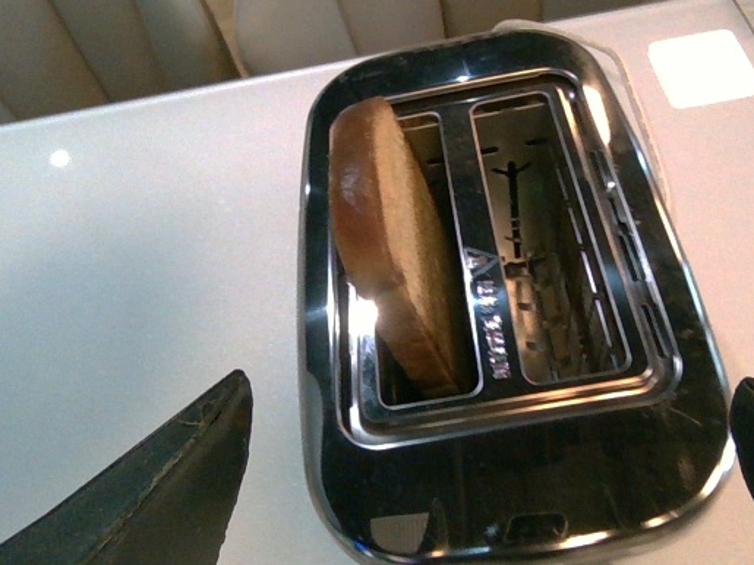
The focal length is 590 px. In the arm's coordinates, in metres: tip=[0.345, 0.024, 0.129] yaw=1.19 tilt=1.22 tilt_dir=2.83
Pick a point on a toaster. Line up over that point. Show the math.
Toaster: at (583, 447)
Where the gripper would land: (516, 543)
Error right in the picture ≈ 0.023 m
Error up in the picture ≈ 0.028 m
Picture right, in the arm's axes = (cos(yaw), sin(yaw)) = (cos(1.19), sin(1.19)) = (0.372, 0.928)
Picture up, in the arm's axes = (-sin(yaw), cos(yaw)) = (-0.928, 0.372)
Move = error right * picture right + error up * picture up = 0.023 * (0.372, 0.928) + 0.028 * (-0.928, 0.372) = (-0.017, 0.032) m
Target = tip + move = (0.345, 0.024) + (-0.017, 0.032) = (0.328, 0.056) m
Length of the move = sqrt((-0.017)^2 + 0.032^2) = 0.036 m
Lined up before the move (within 0.02 m)? 0.036 >= 0.02, so no
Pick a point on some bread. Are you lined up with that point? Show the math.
Bread: at (394, 251)
Where the gripper would land: (516, 543)
Error right in the picture ≈ -0.035 m
Error up in the picture ≈ 0.087 m
Picture right, in the arm's axes = (cos(yaw), sin(yaw)) = (cos(1.19), sin(1.19)) = (0.372, 0.928)
Picture up, in the arm's axes = (-sin(yaw), cos(yaw)) = (-0.928, 0.372)
Move = error right * picture right + error up * picture up = -0.035 * (0.372, 0.928) + 0.087 * (-0.928, 0.372) = (-0.094, 0.000) m
Target = tip + move = (0.345, 0.024) + (-0.094, 0.000) = (0.251, 0.024) m
Length of the move = sqrt((-0.094)^2 + 0.000^2) = 0.094 m
Lined up (within 0.02 m)? 0.094 >= 0.02, so no
